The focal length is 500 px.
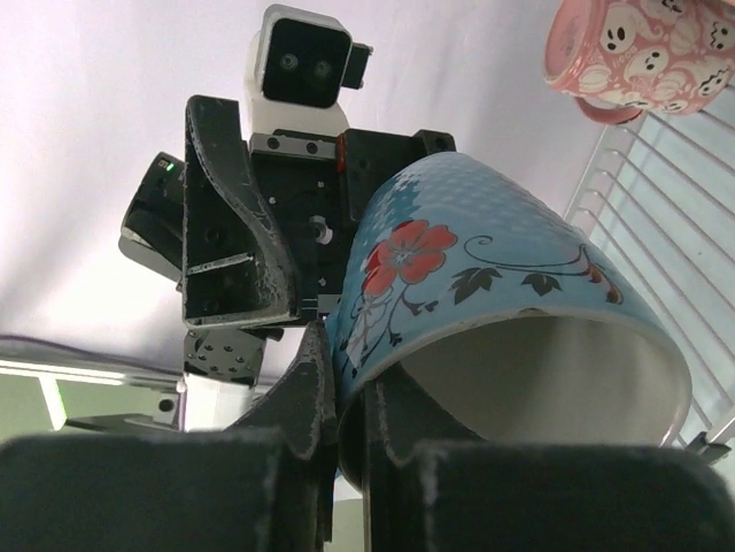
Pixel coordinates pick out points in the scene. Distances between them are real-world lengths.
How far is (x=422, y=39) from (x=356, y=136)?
377 millimetres

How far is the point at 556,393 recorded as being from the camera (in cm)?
15.2

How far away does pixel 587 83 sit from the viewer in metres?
0.380

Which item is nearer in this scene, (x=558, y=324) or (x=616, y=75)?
(x=558, y=324)

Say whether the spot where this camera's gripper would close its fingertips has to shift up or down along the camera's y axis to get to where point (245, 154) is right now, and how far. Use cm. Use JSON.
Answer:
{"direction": "up", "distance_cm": 6.7}

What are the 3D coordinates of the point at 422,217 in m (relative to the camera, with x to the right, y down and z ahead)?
(0.014, -0.015, 0.130)

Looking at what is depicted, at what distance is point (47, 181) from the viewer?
672 mm

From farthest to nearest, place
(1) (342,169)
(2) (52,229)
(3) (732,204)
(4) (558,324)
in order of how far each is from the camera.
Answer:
(2) (52,229) > (3) (732,204) > (1) (342,169) > (4) (558,324)

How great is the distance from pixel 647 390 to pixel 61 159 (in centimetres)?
74.0

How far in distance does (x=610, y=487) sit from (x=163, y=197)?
286 mm

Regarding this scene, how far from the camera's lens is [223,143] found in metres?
0.204

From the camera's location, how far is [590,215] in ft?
2.047

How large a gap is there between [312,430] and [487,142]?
0.619 m

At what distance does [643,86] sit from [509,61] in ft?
0.773

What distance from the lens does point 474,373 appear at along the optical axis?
16.1cm

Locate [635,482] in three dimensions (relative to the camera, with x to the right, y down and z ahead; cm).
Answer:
(1.8, 1.3, 3.2)

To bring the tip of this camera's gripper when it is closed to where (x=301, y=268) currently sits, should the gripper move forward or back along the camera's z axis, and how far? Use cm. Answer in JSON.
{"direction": "forward", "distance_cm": 8.0}

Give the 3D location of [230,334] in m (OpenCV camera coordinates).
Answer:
(-0.092, 0.039, 0.330)

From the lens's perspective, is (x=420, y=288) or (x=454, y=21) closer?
(x=420, y=288)

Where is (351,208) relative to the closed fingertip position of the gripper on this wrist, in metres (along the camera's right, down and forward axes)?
(-0.003, -0.050, 0.093)

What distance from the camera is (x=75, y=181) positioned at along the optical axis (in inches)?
26.43

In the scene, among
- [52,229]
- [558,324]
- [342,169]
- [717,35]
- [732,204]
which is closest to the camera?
[558,324]

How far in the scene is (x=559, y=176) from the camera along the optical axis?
2.186 feet

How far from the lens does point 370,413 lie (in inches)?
3.27

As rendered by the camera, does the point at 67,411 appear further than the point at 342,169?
Yes

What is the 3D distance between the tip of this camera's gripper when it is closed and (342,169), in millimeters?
123

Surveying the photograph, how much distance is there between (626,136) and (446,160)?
0.503 meters
